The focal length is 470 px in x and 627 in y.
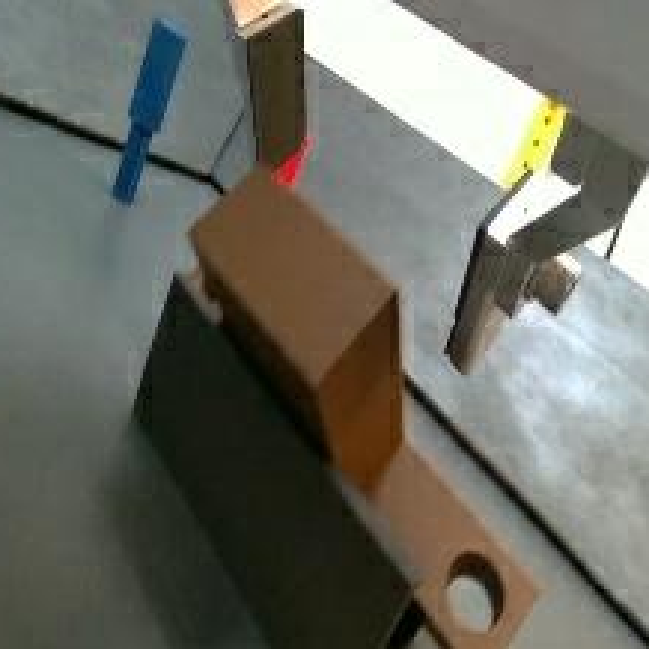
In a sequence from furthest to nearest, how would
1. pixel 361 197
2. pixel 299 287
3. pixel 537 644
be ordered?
pixel 361 197 → pixel 537 644 → pixel 299 287

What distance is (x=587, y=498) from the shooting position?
31.5 cm

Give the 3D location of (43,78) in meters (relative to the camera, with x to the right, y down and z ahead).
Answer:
(-0.224, -0.147, 0.374)

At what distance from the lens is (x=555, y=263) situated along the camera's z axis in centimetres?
10.3

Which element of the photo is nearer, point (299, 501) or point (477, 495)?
point (299, 501)

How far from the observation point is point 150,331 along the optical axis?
24.1 cm

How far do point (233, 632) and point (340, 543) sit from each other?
1.69 inches

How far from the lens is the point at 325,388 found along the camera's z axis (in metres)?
0.12

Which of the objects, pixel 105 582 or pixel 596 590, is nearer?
pixel 105 582

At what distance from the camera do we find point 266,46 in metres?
0.14

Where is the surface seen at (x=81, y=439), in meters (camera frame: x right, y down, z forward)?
(-0.087, 0.031, 0.167)

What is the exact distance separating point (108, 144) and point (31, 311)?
259 millimetres

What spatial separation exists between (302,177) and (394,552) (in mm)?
412

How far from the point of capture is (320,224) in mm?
134

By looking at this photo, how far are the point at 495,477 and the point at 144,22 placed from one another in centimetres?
44.3

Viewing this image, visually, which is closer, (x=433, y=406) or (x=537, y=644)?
(x=537, y=644)

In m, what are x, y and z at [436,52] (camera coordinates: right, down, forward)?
(0.202, -0.369, 0.837)

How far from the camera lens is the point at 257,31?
0.14 meters

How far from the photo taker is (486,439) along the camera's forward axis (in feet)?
1.12

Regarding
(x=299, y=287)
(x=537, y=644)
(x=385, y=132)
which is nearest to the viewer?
(x=299, y=287)

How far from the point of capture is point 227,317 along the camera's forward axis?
0.516 feet

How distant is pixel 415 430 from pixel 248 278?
224mm

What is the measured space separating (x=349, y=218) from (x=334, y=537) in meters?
0.35
